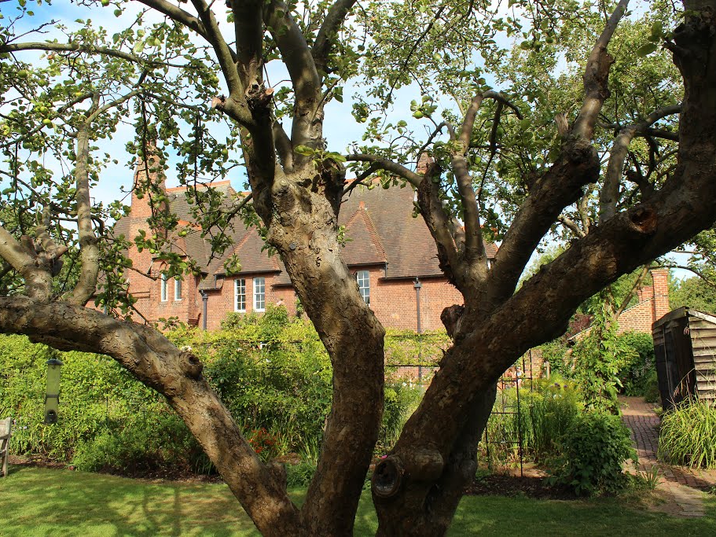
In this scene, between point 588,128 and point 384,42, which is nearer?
point 588,128

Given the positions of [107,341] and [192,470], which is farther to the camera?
[192,470]

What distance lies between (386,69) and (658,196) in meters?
5.09

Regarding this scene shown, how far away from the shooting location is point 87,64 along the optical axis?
8.02m

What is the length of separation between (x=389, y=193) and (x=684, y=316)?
19.5 metres

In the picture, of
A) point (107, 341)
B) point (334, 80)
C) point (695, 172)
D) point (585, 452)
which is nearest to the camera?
point (695, 172)

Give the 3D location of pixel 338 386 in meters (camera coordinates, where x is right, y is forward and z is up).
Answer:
(-0.12, 3.76, -0.71)

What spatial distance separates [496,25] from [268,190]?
3.35m

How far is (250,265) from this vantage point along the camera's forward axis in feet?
105

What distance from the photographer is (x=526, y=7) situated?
20.2 feet

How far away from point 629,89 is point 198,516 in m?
13.0

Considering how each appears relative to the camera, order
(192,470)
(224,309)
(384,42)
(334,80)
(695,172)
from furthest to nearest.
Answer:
(224,309)
(192,470)
(384,42)
(334,80)
(695,172)

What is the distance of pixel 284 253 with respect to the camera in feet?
12.6

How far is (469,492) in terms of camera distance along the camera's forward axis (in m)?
10.4

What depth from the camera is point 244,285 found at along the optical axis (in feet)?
106

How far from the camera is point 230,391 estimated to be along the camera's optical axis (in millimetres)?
12654

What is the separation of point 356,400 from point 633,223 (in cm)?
180

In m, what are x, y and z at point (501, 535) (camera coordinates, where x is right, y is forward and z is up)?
(1.82, 7.98, -3.38)

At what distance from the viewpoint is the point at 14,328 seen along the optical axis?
149 inches

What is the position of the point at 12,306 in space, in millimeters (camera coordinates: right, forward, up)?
(-2099, 3799, -230)

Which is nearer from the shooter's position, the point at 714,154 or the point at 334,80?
the point at 714,154

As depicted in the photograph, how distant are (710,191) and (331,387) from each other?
33.6ft

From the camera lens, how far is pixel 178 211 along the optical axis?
33.7 m
